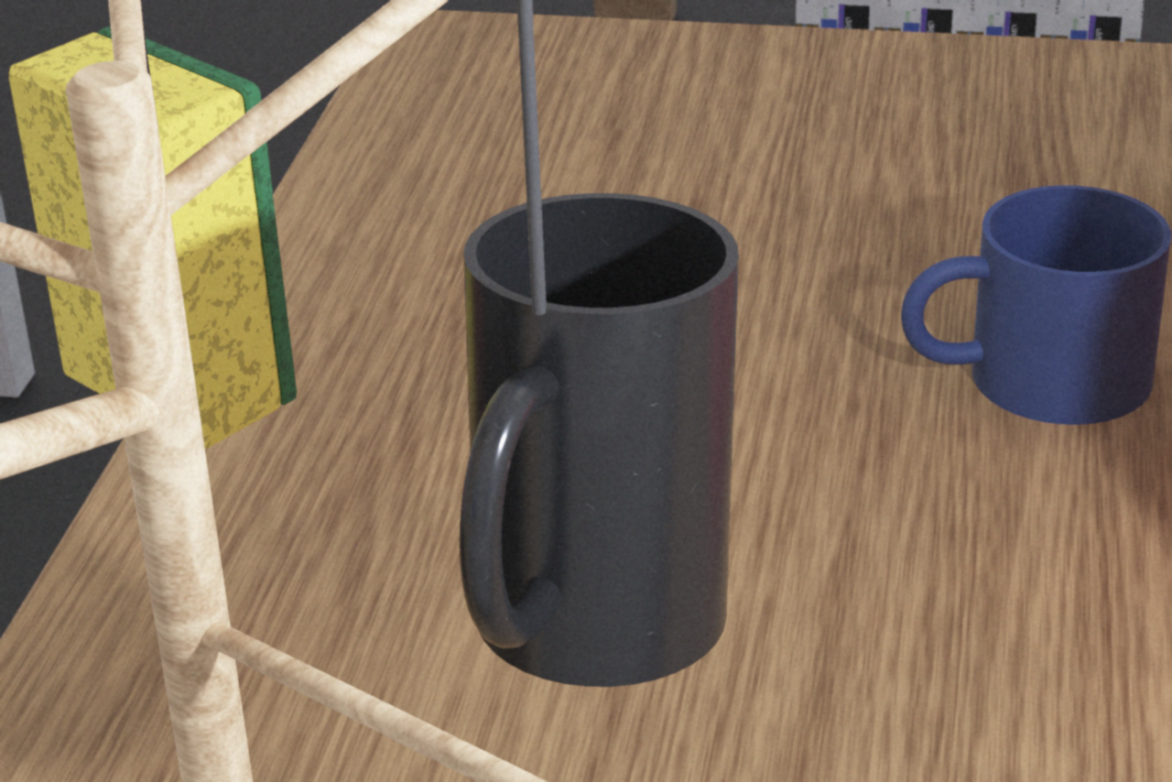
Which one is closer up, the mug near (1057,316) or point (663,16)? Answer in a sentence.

The mug near (1057,316) sits closer.

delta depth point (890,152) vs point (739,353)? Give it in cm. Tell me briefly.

16.5 cm.

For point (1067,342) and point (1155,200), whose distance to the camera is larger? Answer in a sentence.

It would be point (1155,200).

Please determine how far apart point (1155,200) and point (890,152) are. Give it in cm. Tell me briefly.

Around 14.2 cm.

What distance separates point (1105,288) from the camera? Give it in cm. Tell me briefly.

97.5 cm or so.

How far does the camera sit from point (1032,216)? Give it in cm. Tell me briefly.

About 104.1 cm from the camera.

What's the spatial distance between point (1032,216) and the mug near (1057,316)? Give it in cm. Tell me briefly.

About 7.4 cm.

